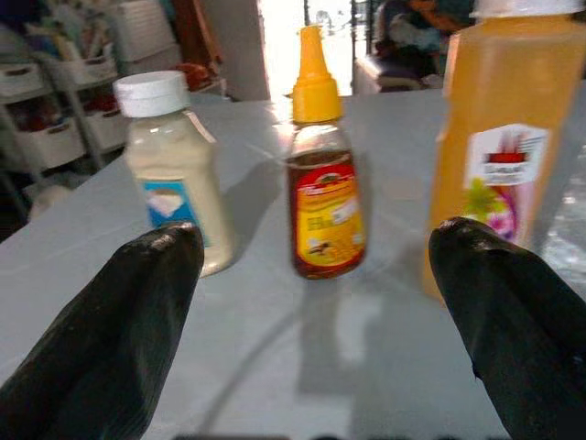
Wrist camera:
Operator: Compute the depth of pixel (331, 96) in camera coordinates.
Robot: 217 millimeters
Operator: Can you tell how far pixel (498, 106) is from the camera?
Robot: 166 millimeters
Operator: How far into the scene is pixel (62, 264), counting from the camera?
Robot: 324 millimeters
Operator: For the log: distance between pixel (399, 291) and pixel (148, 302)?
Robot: 212 millimeters
